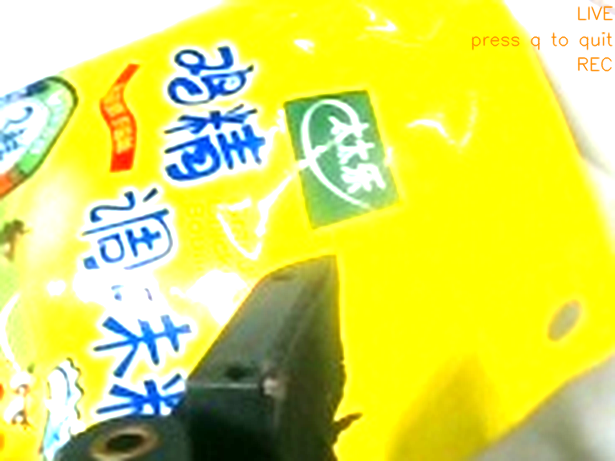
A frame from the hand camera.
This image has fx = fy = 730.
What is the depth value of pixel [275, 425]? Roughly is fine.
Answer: About 3 inches from the camera.
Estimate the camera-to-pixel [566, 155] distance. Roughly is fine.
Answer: The camera is 6 inches from pixel [566, 155].
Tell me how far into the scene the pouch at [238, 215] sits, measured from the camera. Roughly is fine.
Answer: About 6 inches from the camera.
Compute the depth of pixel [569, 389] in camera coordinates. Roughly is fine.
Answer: It's about 5 inches away.
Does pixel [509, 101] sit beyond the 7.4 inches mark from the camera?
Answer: no
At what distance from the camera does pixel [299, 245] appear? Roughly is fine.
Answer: 6 inches, roughly.
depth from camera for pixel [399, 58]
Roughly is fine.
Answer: Approximately 6 inches.
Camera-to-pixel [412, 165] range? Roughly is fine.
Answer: It's 6 inches away.
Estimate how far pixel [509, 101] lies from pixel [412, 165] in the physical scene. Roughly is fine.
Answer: They're about 1 inch apart.
